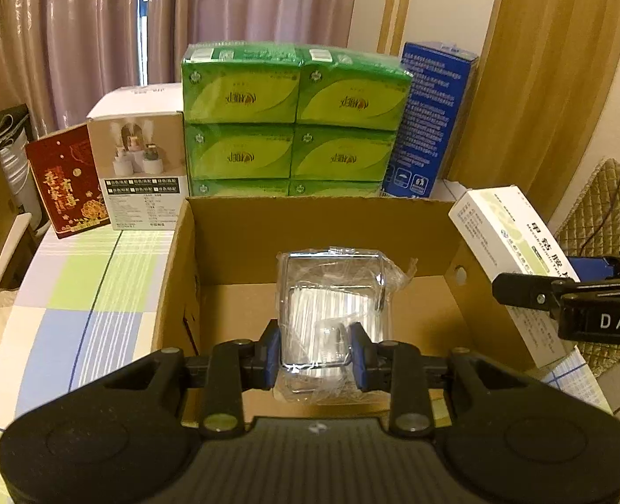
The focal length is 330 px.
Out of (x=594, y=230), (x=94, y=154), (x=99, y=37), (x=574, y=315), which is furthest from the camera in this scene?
(x=99, y=37)

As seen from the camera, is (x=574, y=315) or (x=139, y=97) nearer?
(x=574, y=315)

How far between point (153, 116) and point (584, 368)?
0.672 meters

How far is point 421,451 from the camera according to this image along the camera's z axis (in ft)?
0.166

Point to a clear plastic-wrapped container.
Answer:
[335, 303]

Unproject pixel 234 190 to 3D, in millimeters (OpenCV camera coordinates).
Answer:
(-101, -81, 425)

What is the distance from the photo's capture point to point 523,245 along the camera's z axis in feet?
0.579

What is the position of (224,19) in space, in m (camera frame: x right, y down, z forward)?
(-0.324, -0.856, 0.962)

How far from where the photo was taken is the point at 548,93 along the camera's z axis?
525 mm

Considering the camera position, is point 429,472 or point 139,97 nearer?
point 429,472

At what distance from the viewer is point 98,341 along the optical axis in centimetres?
30.6

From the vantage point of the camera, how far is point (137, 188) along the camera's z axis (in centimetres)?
39.0

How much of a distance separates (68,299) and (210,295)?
196 millimetres

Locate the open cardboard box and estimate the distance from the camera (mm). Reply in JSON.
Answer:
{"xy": [314, 220], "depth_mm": 336}

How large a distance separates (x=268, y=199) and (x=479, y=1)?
0.569m

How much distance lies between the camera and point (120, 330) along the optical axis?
0.323 metres

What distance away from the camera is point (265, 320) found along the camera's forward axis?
0.360 metres

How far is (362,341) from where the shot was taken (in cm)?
12.1

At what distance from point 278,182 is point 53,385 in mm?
378
